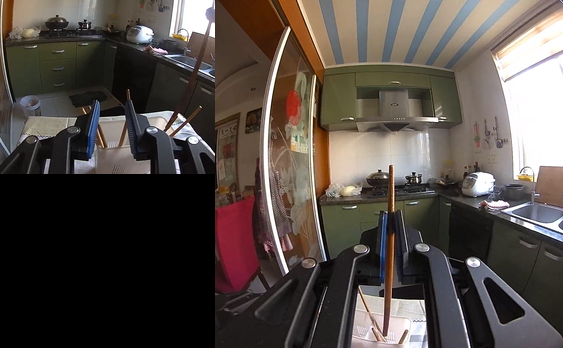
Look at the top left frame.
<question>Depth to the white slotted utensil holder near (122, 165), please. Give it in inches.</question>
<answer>~9.1 in</answer>
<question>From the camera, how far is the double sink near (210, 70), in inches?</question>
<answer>~34.2 in</answer>
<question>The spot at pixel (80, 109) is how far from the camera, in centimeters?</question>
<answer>~163.8 cm</answer>
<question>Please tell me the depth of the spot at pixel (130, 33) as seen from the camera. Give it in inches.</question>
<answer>~60.0 in</answer>
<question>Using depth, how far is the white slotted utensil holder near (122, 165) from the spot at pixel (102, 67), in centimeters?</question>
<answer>~174.1 cm</answer>
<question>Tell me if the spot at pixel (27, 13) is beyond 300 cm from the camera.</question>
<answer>No</answer>
